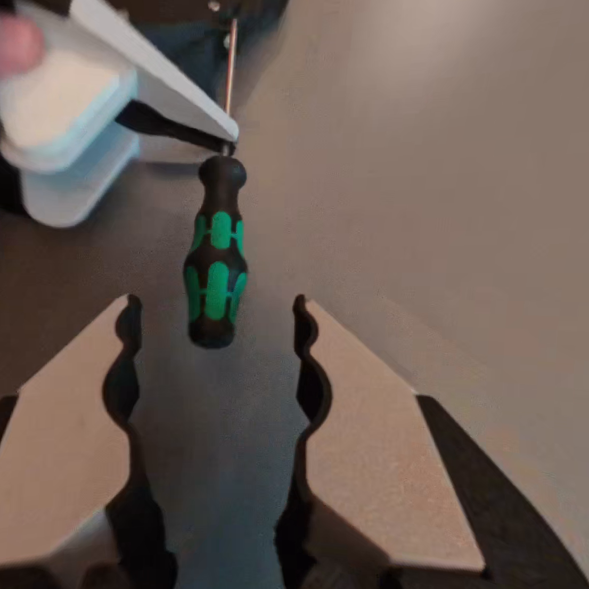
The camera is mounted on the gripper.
**Question:** Which is further off, point column 201, row 60 or point column 16, row 121?
**Answer:** point column 201, row 60

**Question:** Find the depth of point column 19, row 348. Answer in inches.
**Answer:** roughly 6.3 inches

**Question:** Given point column 96, row 307 and point column 304, row 60, return the one farther from the camera.
**Answer:** point column 304, row 60

**Question:** i need the depth for point column 565, row 293
Answer in inches.
**Answer:** roughly 7.8 inches

**Question:** What's the z-distance of point column 520, row 543 from the camera? Answer in inches.
**Answer:** roughly 2.6 inches

**Question:** Roughly how far is point column 565, row 293 from point column 304, row 60 in the actual scene? Answer in inches.
**Answer:** roughly 6.4 inches

**Question:** What is the true 3D distance from point column 201, row 60 to point column 96, row 307? Answer in inches.
**Answer:** roughly 4.8 inches

